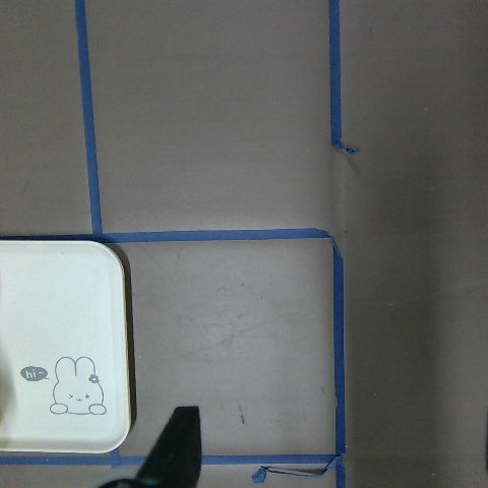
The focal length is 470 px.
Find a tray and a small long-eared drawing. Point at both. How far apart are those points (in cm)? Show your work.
Tray: at (55, 299), depth: about 47.8 cm
Small long-eared drawing: at (77, 390), depth: about 49.0 cm
Gap in the image plane: about 9.8 cm
Depth gap = 49.0 - 47.8 = 1.2 cm
Distance = sqrt(gap in the image plane^2 + depth gap^2) = sqrt(9.8^2 + 1.2^2) = 9.9 cm
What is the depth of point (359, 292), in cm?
47.4
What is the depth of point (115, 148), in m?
0.461
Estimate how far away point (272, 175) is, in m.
0.461
